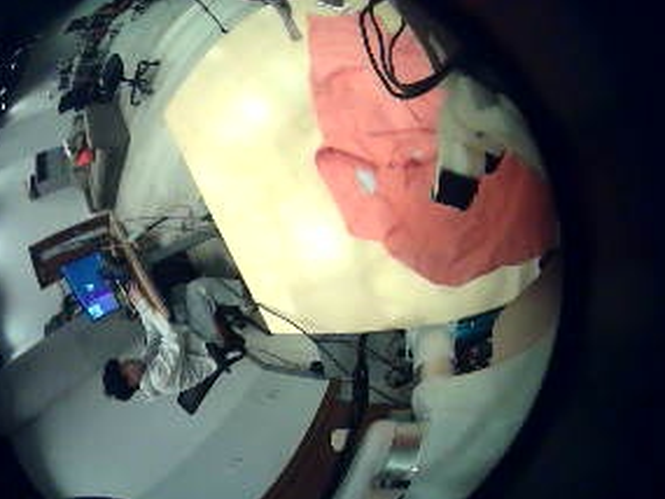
camera distance: the spot at pixel (339, 213) less than the spot at pixel (166, 180)?
Yep
distance from camera to the spot at pixel (290, 306)? Roughly is fine.
17 inches
How far off is the spot at pixel (232, 416) from whoever took this picture? Roughly is fine.
41 inches
Which of the two, the spot at pixel (159, 409) or the spot at pixel (369, 273), is further from the camera?
The spot at pixel (159, 409)
At what distance from the camera does the spot at pixel (299, 252) appear? Roughly is fine.
15 inches
